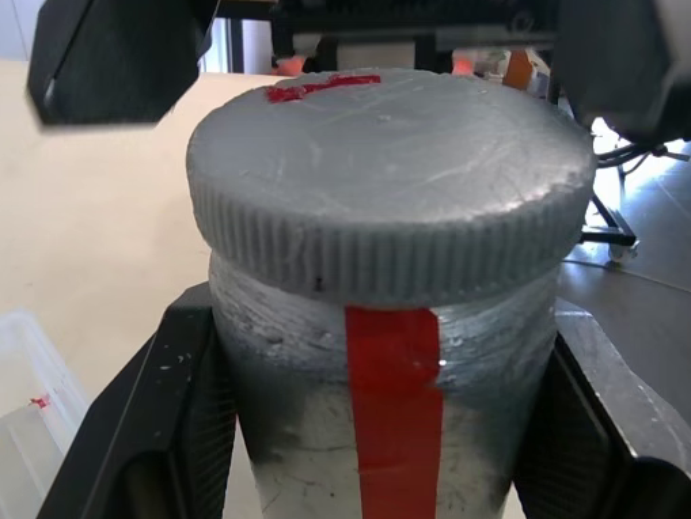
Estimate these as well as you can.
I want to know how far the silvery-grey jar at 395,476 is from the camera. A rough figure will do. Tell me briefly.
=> The camera is 67 millimetres from the silvery-grey jar at 395,476.
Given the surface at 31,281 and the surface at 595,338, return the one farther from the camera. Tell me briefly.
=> It would be the surface at 31,281.
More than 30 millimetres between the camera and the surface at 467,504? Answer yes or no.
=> Yes.
